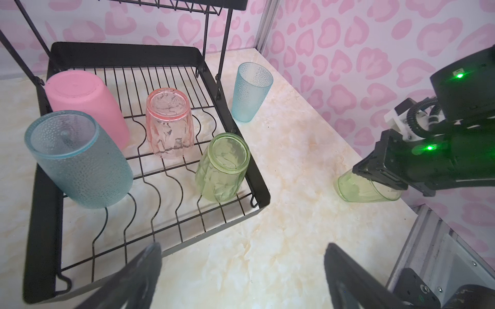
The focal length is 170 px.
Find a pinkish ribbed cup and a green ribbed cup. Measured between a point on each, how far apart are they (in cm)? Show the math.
Pinkish ribbed cup: pixel (169, 123), depth ≈ 25.6 cm
Green ribbed cup: pixel (222, 165), depth ≈ 23.6 cm
Offset in the image plane ≈ 9.9 cm
Depth offset = 25.6 - 23.6 = 2.0 cm
Total distance = sqrt(offset in the image plane^2 + depth offset^2) = sqrt(9.9^2 + 2.0^2) = 10.1 cm
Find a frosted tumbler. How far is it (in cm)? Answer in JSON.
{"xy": [80, 160], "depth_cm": 17.7}
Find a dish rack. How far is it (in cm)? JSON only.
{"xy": [40, 227], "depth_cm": 19.7}
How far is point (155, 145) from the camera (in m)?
0.29
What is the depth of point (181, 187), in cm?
30.2
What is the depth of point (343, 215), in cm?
38.1
